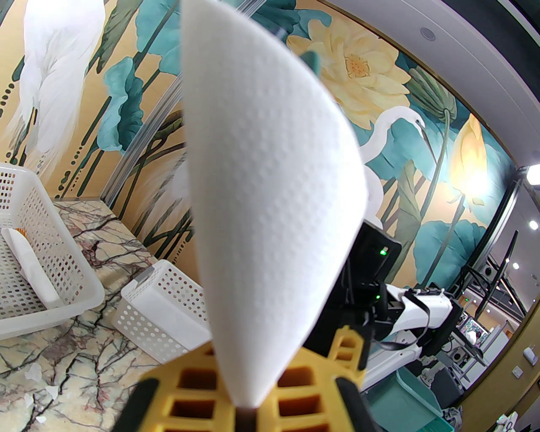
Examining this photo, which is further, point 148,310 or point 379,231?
point 148,310

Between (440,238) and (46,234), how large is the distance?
3.045 feet

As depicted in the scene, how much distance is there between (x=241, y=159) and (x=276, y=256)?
18 millimetres

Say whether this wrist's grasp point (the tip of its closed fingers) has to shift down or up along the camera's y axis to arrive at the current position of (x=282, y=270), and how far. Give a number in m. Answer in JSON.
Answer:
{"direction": "up", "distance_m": 0.035}

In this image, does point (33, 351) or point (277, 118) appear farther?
point (33, 351)

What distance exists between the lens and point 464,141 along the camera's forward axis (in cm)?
60.4

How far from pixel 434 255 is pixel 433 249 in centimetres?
1.8

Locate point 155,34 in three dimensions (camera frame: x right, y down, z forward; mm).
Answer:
(-220, -425, 566)

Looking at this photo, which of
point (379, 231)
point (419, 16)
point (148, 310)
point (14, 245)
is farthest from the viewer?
point (419, 16)

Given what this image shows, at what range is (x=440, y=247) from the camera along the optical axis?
2.072 ft

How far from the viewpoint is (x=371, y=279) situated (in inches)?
10.10

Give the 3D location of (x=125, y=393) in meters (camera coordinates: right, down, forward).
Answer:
(-0.183, 0.285, 0.326)

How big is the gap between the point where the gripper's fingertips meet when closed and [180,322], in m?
0.55

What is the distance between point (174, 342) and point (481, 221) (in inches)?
33.46

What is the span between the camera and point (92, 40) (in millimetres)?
433

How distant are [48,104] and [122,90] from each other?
8.46 inches

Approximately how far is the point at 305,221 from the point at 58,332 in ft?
1.51

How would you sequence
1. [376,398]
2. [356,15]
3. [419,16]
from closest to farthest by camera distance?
[376,398]
[419,16]
[356,15]

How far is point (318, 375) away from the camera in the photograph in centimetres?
6.1

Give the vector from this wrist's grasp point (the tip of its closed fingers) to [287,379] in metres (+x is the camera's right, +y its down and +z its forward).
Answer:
(0.017, 0.001, -0.027)

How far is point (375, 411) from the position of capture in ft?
1.92

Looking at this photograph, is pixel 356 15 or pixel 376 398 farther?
pixel 356 15

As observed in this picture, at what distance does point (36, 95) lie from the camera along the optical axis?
1.325ft

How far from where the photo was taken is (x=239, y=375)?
0.174 ft

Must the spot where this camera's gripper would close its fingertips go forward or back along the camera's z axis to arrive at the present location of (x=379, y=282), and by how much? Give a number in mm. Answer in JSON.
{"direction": "forward", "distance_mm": 173}

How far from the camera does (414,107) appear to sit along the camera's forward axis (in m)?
0.64

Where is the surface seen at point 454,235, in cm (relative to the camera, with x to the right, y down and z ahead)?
(59.1, 8.0, 61.9)
